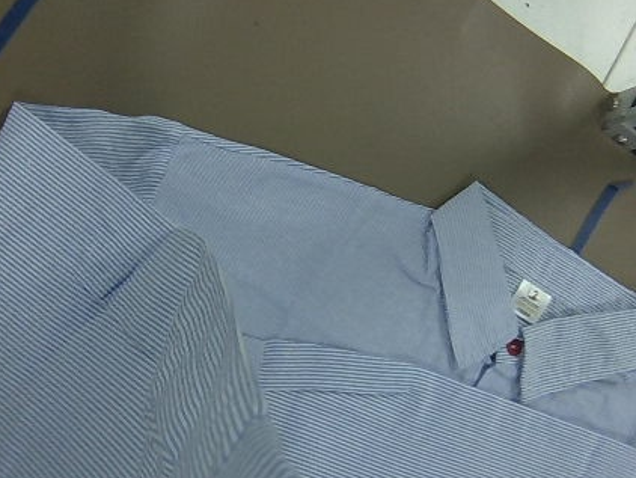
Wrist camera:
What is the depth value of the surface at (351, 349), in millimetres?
460 mm
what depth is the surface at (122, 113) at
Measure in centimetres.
43.1 cm
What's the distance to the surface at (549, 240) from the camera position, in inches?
19.9 in
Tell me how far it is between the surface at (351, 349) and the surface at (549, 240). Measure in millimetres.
166 mm
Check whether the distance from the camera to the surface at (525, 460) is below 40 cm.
no
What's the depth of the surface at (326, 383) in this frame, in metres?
0.453 m
